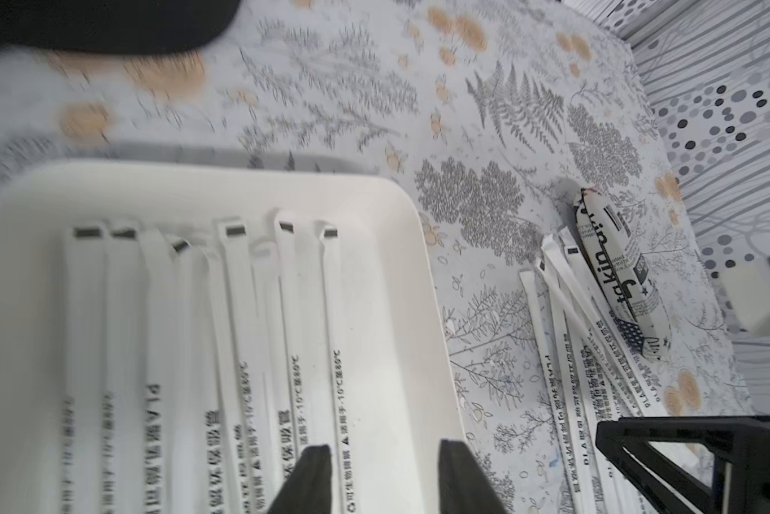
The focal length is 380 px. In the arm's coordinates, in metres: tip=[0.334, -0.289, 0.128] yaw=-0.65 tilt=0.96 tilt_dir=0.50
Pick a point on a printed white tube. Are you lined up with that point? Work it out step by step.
Printed white tube: at (85, 244)
Spot straight below the gripper: (263, 433)
Offset right in the picture ≈ -0.087 m
Offset up in the picture ≈ 0.075 m
Picture right, in the arm's axes = (cos(yaw), sin(yaw)) = (cos(-0.65), sin(-0.65)) = (0.796, -0.605)
Picture up, in the arm's axes = (-sin(yaw), cos(yaw)) = (0.605, 0.796)
Move = offset right · picture right + offset up · picture up = -0.087 · (0.796, -0.605) + 0.075 · (0.605, 0.796) = (-0.024, 0.112) m
Goal = tip + move = (0.334, -0.289) + (-0.024, 0.112) = (0.310, -0.177) m
Distance to move = √((-0.024)² + 0.112²) = 0.115 m
Lined up (within 0.02 m)? 0.115 ≥ 0.02, so no
